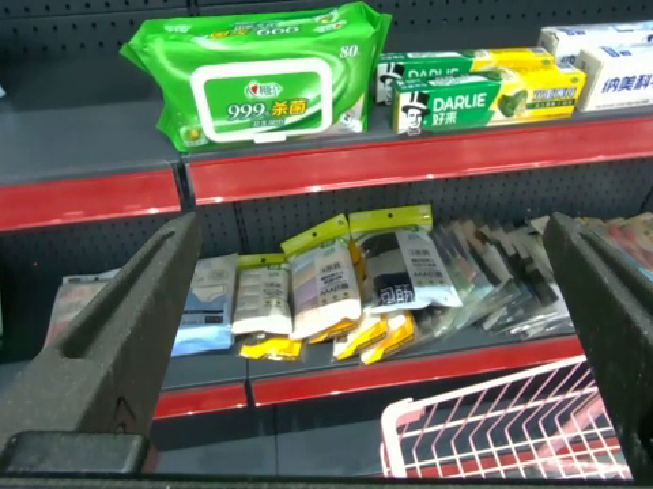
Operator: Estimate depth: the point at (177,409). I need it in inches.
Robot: 27.9 inches or so.
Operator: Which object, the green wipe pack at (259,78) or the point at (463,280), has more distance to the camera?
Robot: Probably the point at (463,280).
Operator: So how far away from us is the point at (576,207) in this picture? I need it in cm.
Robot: Close to 98.7 centimeters.
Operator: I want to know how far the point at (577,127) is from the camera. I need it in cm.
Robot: The point at (577,127) sits about 45.7 centimeters away.
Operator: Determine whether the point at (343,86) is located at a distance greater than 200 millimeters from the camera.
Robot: Yes.
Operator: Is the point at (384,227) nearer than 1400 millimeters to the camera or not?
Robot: Yes.
